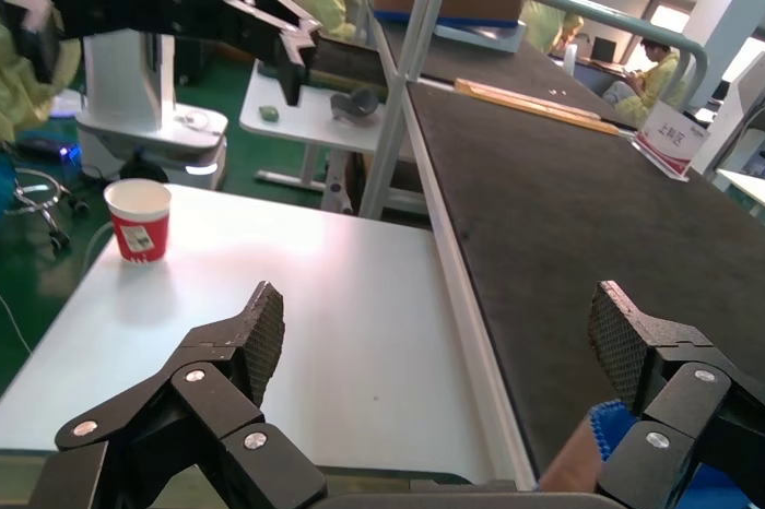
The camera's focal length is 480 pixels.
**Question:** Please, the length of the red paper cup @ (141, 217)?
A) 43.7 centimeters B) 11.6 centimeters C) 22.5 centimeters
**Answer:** B) 11.6 centimeters

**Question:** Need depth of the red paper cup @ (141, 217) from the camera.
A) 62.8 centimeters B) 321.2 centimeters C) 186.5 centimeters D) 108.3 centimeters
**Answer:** A) 62.8 centimeters

